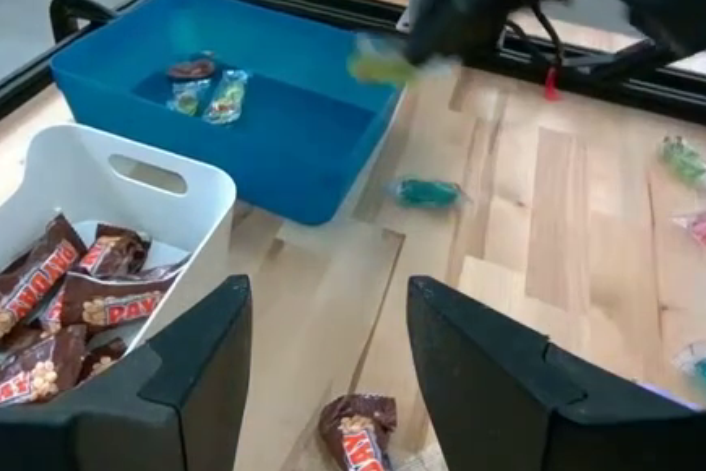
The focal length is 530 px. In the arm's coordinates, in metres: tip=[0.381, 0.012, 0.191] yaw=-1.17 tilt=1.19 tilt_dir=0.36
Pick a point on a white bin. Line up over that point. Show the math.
White bin: at (142, 176)
Going straight down, the gripper lands: below the image
Gap right in the image ≈ -0.093 m
Gap up in the image ≈ 0.213 m
Image right, in the arm's axes = (cos(yaw), sin(yaw)) = (cos(-1.17), sin(-1.17)) = (0.390, -0.921)
Image up, in the arm's axes = (-sin(yaw), cos(yaw)) = (0.921, 0.390)
Move = gap right · image right + gap up · image up = -0.093 · (0.390, -0.921) + 0.213 · (0.921, 0.390) = (0.160, 0.169) m
Target = tip + move = (0.381, 0.012) + (0.160, 0.169) = (0.541, 0.181) m
Distance to move = √(0.160² + 0.169²) = 0.233 m
Lined up to begin with (within 0.02 m)? 0.233 ≥ 0.02, so no
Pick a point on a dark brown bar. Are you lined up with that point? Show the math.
Dark brown bar: at (364, 445)
Going straight down, the gripper lands: below the image
Gap right in the image ≈ 0.044 m
Gap up in the image ≈ 0.043 m
Image right, in the arm's axes = (cos(yaw), sin(yaw)) = (cos(-1.17), sin(-1.17)) = (0.390, -0.921)
Image up, in the arm's axes = (-sin(yaw), cos(yaw)) = (0.921, 0.390)
Move = gap right · image right + gap up · image up = 0.044 · (0.390, -0.921) + 0.043 · (0.921, 0.390) = (0.057, -0.024) m
Target = tip + move = (0.381, 0.012) + (0.057, -0.024) = (0.438, -0.012) m
Distance to move = √(0.057² + (-0.024)²) = 0.062 m
Lined up (within 0.02 m)? 0.062 ≥ 0.02, so no
